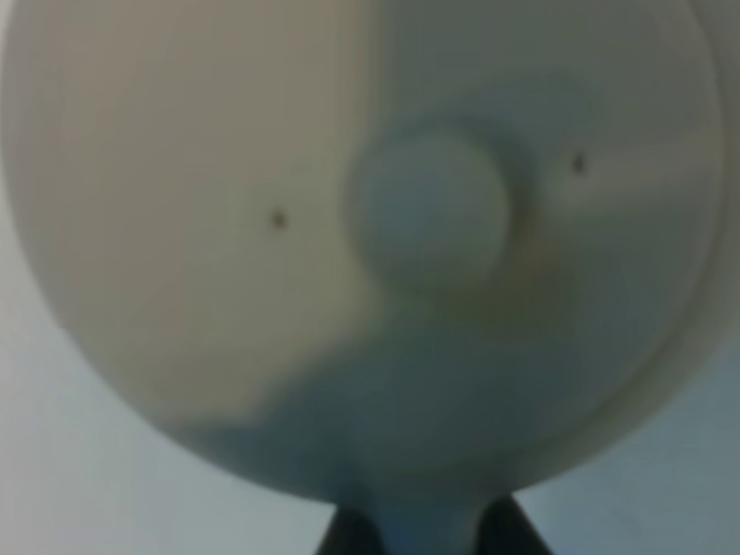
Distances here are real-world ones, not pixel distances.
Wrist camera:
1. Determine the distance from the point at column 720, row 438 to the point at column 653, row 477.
0.8 inches
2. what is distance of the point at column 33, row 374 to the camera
8.0 inches
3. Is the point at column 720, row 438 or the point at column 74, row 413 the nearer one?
the point at column 74, row 413
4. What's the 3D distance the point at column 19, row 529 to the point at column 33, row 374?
1.5 inches
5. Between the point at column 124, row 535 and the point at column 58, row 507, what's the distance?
0.6 inches
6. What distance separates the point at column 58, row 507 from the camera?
8.4 inches
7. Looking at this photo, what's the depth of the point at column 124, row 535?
8.6 inches
